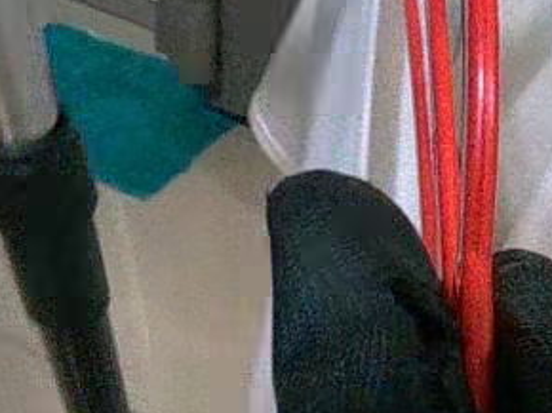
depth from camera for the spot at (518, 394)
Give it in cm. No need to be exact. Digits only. 7
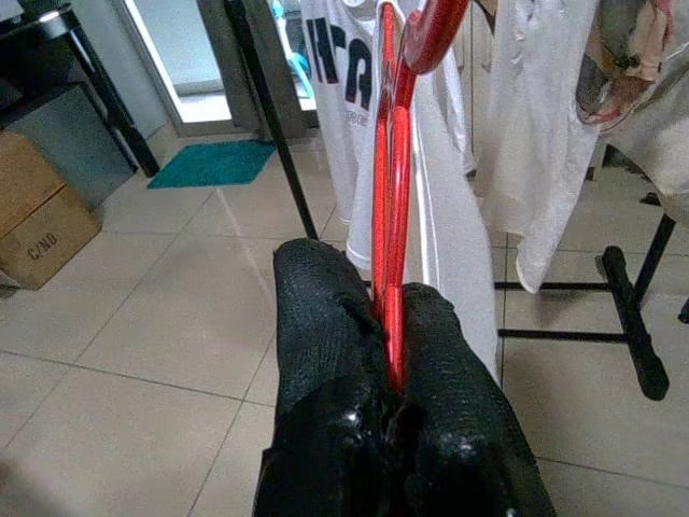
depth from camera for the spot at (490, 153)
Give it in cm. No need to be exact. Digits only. 75
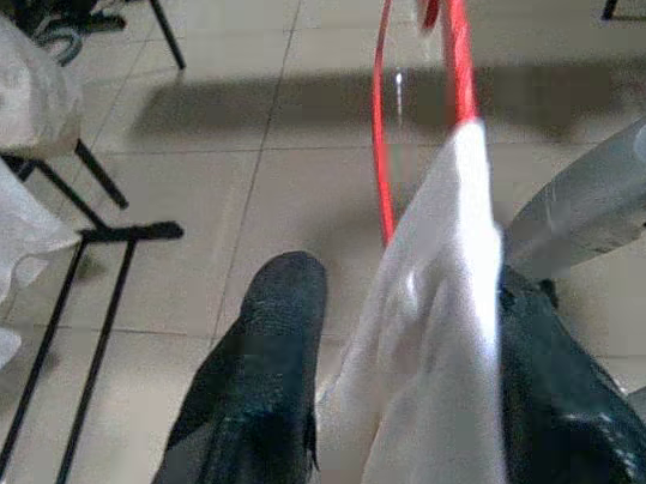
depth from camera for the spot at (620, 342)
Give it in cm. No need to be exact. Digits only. 95
